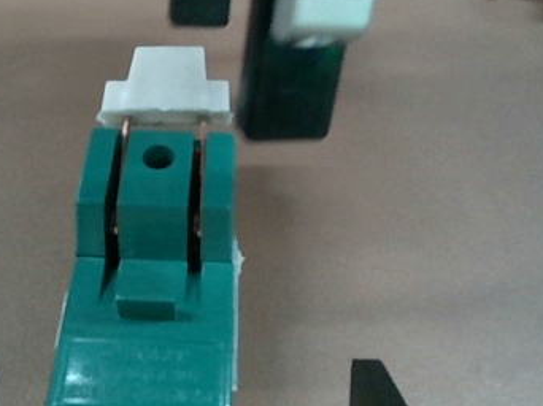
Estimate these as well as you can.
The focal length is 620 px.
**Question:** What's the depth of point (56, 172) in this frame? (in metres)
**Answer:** 0.218

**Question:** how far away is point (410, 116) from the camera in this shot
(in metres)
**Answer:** 0.250

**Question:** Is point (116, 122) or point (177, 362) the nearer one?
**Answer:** point (177, 362)

